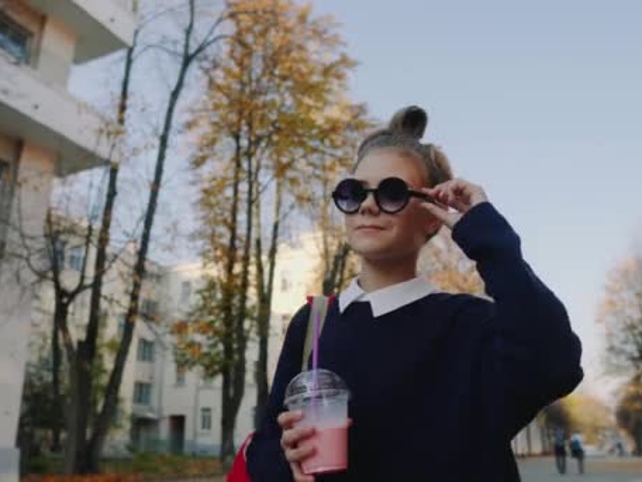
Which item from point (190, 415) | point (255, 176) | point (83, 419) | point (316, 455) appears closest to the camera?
point (316, 455)

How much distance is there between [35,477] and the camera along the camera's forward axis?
44.5ft

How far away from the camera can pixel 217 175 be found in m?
16.8

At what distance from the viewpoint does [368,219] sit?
1.78 meters

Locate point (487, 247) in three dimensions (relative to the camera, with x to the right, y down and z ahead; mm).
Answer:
(401, 15, 1424)

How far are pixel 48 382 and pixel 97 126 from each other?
16736mm

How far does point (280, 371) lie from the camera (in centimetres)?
193

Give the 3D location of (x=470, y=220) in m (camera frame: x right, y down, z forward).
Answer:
(0.37, -0.05, 1.48)

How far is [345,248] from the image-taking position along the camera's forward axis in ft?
56.2

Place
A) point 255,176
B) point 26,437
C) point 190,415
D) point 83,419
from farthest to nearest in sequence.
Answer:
1. point 190,415
2. point 26,437
3. point 255,176
4. point 83,419

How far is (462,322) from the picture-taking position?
1627 mm

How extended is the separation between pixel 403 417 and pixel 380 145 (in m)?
0.86

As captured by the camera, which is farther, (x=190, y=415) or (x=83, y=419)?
(x=190, y=415)

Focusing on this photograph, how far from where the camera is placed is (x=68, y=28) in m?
15.9

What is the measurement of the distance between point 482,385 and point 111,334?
40.9 metres

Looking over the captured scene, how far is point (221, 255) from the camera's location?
16.8m

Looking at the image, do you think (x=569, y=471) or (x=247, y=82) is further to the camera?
(x=569, y=471)

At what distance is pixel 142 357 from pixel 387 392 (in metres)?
47.2

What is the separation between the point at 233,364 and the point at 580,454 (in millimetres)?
15414

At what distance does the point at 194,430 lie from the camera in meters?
44.7

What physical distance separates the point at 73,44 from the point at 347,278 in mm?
10115

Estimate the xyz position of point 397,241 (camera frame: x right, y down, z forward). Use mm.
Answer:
(229, 2, 1771)
